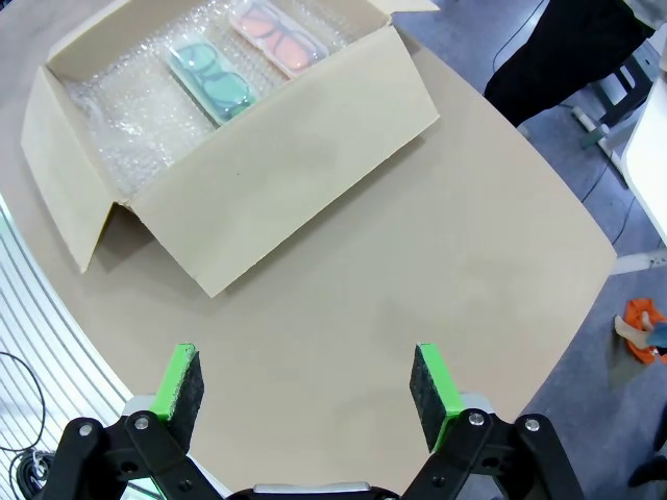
Q: Is the box at [280, 155] less than 0.86 meters from the camera?
A: yes
Q: How much more remote from the camera is pixel [603, 155] than pixel [535, 483]? Use m.
A: 1.441 meters
Q: Checking: how far is pixel [399, 256] from my camera right now? Use m.
A: 0.431 meters
Q: Is pixel [176, 371] at less than 0.16 meters from the camera?
A: yes
Q: Given pixel [596, 368] and pixel [94, 28], return the one closer to the camera.
A: pixel [94, 28]
Q: How far is pixel [66, 27] from me, looking through this camera? Use m.
A: 0.440 meters
